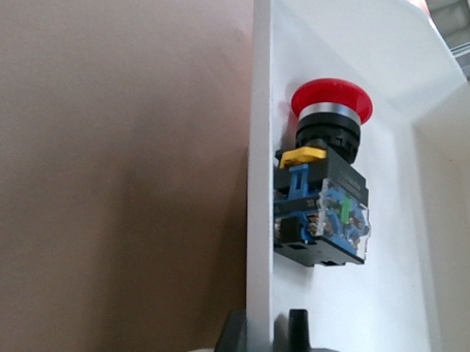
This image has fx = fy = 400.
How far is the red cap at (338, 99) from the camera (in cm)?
21.5
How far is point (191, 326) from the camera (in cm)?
29.7
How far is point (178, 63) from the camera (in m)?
0.343
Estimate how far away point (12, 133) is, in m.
0.226
